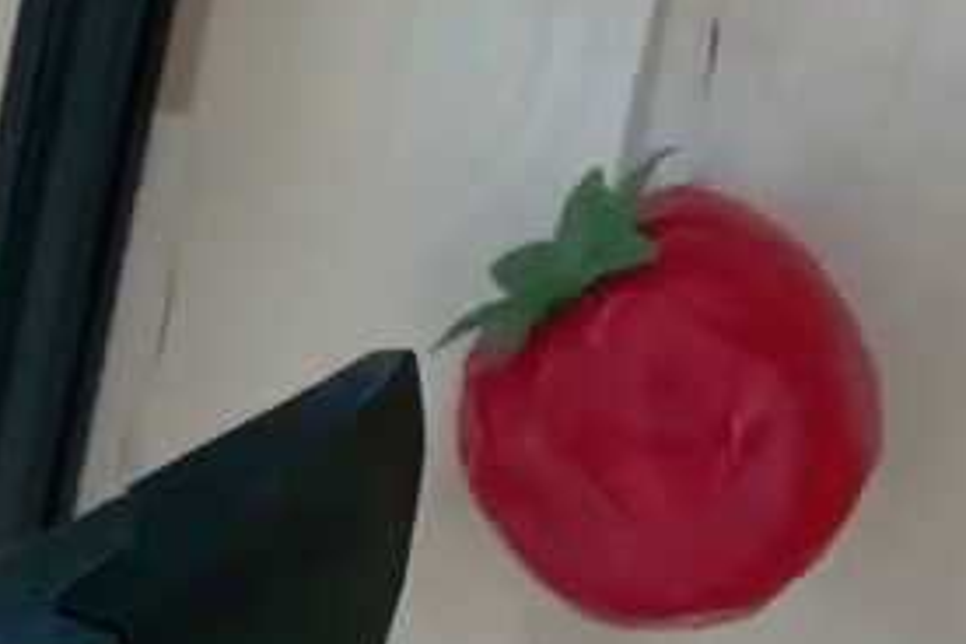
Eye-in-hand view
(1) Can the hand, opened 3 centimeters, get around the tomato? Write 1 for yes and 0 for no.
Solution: 0
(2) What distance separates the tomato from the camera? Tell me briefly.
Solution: That's 15.7 centimeters.
